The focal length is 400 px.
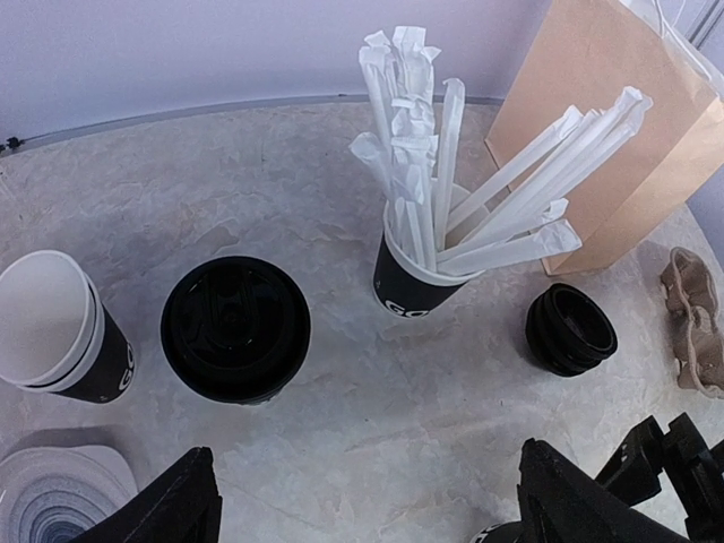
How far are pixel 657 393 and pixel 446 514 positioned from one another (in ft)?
0.977

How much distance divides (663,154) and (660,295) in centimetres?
28.5

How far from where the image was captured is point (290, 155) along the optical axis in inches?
17.10

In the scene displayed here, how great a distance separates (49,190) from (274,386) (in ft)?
1.264

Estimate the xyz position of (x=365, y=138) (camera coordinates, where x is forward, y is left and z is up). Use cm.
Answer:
(17.1, -0.1, 5.9)

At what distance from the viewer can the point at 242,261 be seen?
0.744ft

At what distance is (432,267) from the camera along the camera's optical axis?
263mm

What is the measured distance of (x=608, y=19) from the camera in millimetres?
256

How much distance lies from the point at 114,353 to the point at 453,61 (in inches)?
21.65

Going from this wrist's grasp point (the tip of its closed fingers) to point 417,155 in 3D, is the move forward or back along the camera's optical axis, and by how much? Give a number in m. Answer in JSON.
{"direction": "forward", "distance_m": 0.061}

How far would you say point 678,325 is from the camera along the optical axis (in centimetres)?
42.2

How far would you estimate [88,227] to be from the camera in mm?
348

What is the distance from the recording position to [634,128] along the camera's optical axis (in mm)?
189

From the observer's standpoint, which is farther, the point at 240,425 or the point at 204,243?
the point at 204,243

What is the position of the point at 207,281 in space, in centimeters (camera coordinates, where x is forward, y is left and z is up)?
(21.7, 8.9, -0.5)

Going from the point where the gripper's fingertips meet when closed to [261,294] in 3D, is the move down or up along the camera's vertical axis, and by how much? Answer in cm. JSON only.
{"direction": "up", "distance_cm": 3.8}

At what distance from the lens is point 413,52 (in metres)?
0.185

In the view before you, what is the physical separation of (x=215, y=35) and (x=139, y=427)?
0.423 m

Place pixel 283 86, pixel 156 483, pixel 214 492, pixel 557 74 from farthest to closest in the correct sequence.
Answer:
pixel 283 86 → pixel 557 74 → pixel 214 492 → pixel 156 483

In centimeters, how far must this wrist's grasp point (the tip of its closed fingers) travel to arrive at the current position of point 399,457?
23.2

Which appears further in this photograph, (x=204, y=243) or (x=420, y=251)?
(x=204, y=243)

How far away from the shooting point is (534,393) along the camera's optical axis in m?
0.347

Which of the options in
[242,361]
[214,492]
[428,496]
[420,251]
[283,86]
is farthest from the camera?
[283,86]

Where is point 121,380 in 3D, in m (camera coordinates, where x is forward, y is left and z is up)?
(0.259, 0.184, -0.083)

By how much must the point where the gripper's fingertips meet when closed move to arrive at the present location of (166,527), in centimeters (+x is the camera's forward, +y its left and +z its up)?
(-3.0, 4.2, -0.3)

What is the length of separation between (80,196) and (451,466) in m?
0.465

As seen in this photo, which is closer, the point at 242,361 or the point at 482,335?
the point at 242,361
